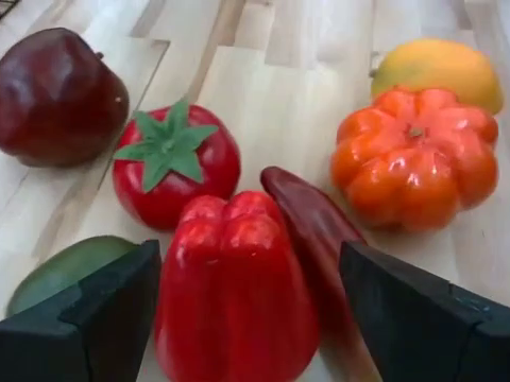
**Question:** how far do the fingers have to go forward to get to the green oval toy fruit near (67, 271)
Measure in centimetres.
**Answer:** 3.4

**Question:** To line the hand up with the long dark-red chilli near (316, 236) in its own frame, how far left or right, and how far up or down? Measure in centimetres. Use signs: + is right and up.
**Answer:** 3.6, -2.2

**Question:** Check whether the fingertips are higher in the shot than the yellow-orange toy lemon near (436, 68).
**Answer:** no

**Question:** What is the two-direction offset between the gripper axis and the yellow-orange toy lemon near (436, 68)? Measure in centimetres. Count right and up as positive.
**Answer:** 11.8, 5.7

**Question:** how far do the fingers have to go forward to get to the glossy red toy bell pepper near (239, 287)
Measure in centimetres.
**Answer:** 0.5

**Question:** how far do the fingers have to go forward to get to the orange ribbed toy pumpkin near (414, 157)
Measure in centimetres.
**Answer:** 6.1

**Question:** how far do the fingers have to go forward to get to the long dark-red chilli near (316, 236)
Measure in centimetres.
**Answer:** 5.5

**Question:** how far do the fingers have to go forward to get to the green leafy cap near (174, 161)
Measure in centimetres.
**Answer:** 5.9

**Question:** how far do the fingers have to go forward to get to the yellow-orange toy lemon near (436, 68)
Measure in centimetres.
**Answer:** 12.1

